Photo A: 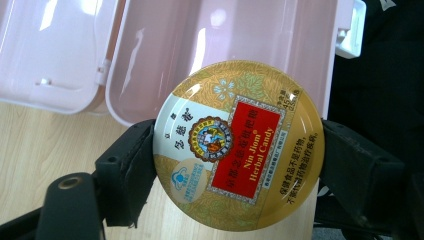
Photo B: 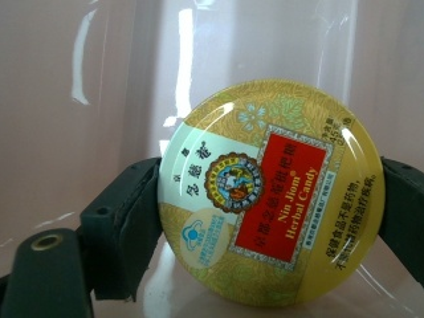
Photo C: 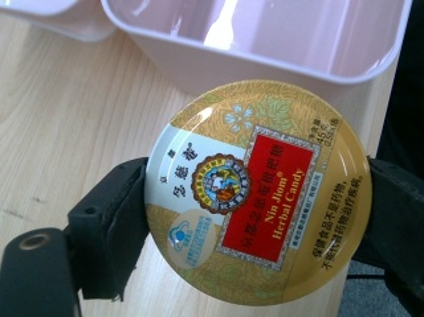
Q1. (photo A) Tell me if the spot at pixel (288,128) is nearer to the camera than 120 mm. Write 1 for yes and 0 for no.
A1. 1

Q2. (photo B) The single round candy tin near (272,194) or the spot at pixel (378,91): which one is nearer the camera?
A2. single round candy tin near (272,194)

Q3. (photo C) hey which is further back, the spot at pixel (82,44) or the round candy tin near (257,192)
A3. spot at pixel (82,44)

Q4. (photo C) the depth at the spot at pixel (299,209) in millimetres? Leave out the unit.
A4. 83

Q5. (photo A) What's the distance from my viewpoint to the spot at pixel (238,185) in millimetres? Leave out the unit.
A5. 85

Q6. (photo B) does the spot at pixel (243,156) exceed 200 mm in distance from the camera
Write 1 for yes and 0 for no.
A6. 0

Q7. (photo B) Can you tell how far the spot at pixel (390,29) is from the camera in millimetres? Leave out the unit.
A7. 182

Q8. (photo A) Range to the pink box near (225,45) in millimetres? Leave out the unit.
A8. 293

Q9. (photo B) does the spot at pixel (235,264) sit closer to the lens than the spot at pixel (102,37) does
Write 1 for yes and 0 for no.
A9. 1

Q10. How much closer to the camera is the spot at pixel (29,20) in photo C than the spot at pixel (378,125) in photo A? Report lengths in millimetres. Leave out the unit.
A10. 93

